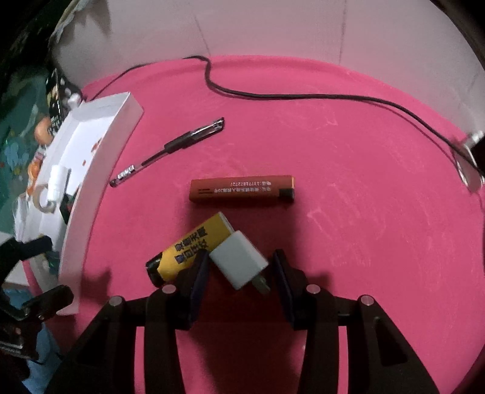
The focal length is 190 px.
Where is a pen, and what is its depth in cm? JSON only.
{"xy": [170, 151], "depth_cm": 17.2}
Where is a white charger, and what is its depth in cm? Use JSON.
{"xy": [239, 262], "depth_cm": 10.4}
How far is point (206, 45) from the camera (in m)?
0.204
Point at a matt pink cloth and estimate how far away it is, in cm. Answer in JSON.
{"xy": [349, 188], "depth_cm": 12.8}
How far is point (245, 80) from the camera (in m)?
0.184
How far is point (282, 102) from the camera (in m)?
0.164
